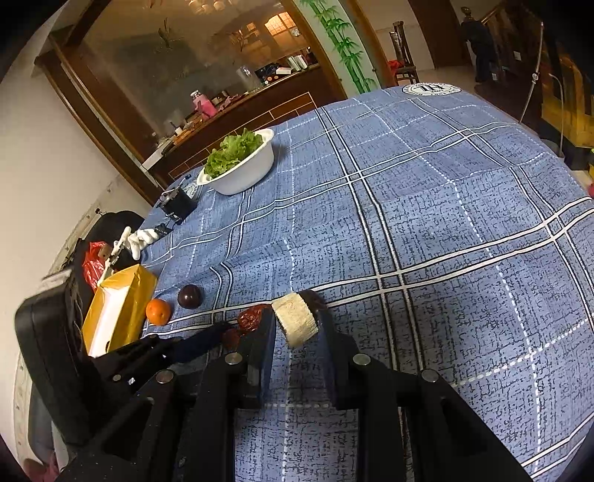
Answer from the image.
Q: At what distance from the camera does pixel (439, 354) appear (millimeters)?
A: About 102 millimeters
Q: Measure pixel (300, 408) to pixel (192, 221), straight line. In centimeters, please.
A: About 32.9 centimeters
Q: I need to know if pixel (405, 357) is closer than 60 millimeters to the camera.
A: No
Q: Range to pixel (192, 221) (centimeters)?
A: About 35.3 centimeters
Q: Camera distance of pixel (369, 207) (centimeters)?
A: About 17.7 centimeters
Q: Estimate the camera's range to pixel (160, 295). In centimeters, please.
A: About 27.1 centimeters
